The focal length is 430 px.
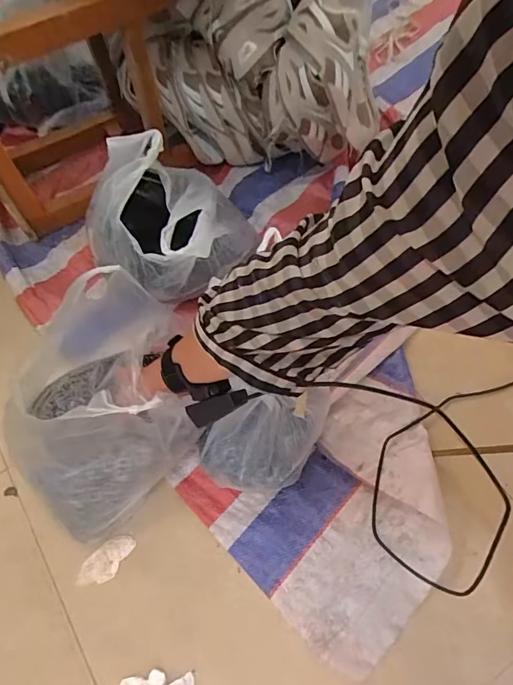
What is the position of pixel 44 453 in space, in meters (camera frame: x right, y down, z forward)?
(-0.261, 0.138, 0.527)

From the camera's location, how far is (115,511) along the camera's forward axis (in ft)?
1.901

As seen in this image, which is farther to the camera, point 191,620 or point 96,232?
point 96,232

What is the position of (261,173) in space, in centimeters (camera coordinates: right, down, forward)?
(1.2, -33.4, 91.5)

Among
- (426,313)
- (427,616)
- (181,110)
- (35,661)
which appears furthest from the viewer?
(181,110)

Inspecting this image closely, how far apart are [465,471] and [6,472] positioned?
27.52 inches

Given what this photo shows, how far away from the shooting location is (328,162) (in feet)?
2.932

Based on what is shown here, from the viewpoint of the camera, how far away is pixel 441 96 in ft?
0.554

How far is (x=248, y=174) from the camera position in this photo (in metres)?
0.922

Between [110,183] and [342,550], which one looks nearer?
[342,550]

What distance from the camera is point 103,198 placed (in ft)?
2.095

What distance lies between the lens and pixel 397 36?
1069 mm

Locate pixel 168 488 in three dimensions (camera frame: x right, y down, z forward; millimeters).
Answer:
(-131, 219, 627)

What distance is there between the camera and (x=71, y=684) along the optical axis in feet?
1.945

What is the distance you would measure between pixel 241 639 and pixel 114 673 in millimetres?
164

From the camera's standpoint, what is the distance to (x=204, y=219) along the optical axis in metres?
0.594

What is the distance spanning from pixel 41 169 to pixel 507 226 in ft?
3.317

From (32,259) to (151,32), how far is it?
0.443 m

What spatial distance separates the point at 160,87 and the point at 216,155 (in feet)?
0.487

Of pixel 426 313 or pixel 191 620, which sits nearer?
pixel 426 313

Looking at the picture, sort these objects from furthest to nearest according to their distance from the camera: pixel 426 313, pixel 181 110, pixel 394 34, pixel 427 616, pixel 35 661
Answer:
1. pixel 394 34
2. pixel 181 110
3. pixel 35 661
4. pixel 427 616
5. pixel 426 313

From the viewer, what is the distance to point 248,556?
1.867 ft

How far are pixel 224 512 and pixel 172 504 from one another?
0.259 feet
